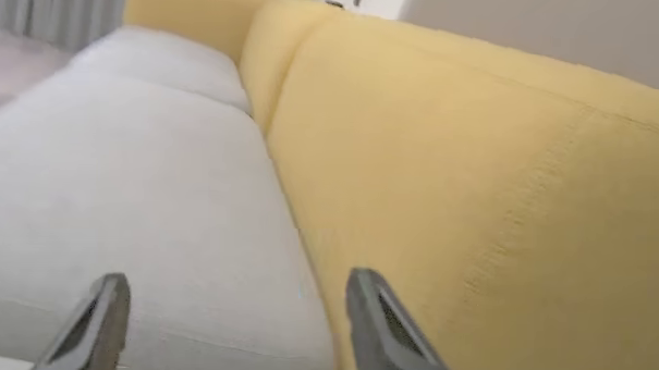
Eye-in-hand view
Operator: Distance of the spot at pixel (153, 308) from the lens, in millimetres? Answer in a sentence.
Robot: The spot at pixel (153, 308) lies at roughly 501 millimetres from the camera.
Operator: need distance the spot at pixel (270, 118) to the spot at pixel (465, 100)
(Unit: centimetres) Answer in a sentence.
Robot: In the real scene, the spot at pixel (270, 118) and the spot at pixel (465, 100) are separated by 102.9 centimetres, point to point.
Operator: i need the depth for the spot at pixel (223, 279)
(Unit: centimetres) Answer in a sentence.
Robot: In camera coordinates, the spot at pixel (223, 279) has a depth of 58.6 centimetres.
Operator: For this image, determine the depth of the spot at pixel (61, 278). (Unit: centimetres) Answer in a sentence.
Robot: The distance from the camera to the spot at pixel (61, 278) is 48.6 centimetres.
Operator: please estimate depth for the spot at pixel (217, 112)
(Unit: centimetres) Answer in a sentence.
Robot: The spot at pixel (217, 112) has a depth from the camera of 131.2 centimetres.
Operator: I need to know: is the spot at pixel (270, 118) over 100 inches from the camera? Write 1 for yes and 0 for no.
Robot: 0
